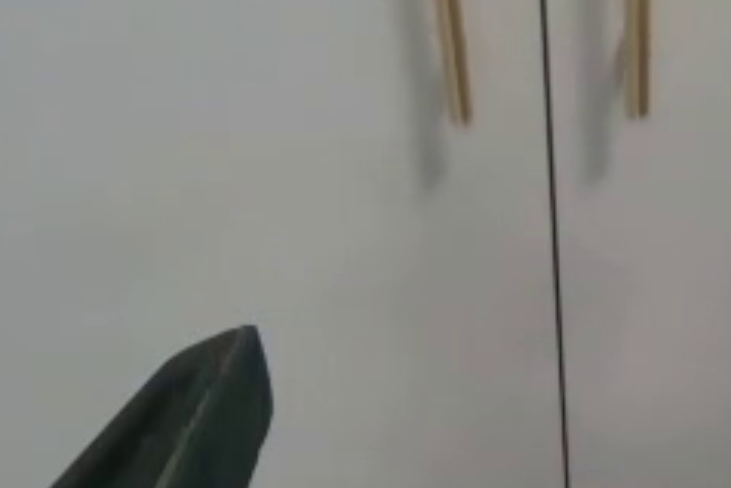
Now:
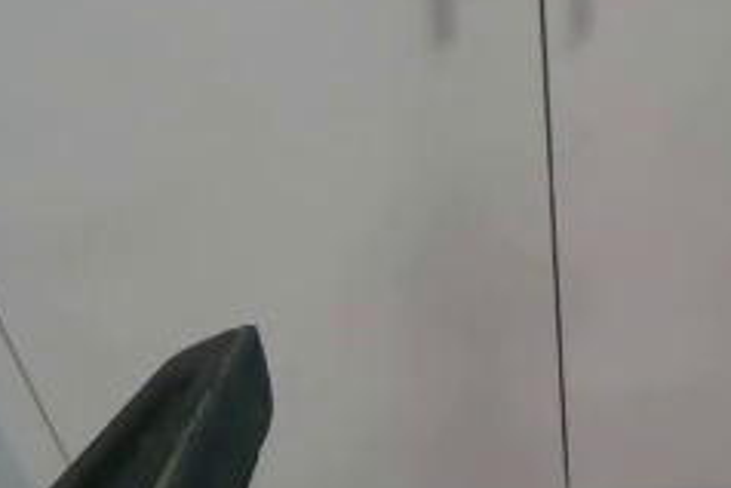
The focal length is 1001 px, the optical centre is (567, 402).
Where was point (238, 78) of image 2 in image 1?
[190, 228]
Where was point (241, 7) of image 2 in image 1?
[190, 152]
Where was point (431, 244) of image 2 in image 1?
[420, 397]
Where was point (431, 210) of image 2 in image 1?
[420, 363]
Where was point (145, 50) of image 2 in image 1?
[79, 199]
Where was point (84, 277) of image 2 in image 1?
[20, 436]
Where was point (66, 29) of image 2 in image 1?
out of view
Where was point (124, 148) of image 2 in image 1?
[59, 304]
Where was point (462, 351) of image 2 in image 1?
out of view
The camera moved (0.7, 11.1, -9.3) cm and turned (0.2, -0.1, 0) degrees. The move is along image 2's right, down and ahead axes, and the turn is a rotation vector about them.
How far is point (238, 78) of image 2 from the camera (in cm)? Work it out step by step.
Same point in image 1: (190, 228)
Lens distortion: small
With the camera's turn undone = (190, 228) rotated by (-0.2, 0.1, 0) degrees = (192, 232)
Shift in y = 232 − 78 = 154 px
Pixels from centre = 232 − 402 = -170 px
Depth = (focal length × move down − pixels from centre × move ahead) / shift = (1001 × 11.1 − (-170) × (-9.3)) / 154 = (11111.1 − 1581) / 154 = 9530.1 / 154 = 61.9 cm
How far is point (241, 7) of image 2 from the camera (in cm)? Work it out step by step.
Same point in image 1: (190, 152)
Lens distortion: small
With the camera's turn undone = (190, 152) rotated by (-0.2, 0.1, 0) degrees = (192, 156)
Shift in y = 156 − 7 = 149 px
Pixels from centre = 156 − 402 = -246 px
Depth = (focal length × move down − pixels from centre × move ahead) / shift = (1001 × 11.1 − (-246) × (-9.3)) / 149 = (11111.1 − 2287.8) / 149 = 8823.3 / 149 = 59.2 cm
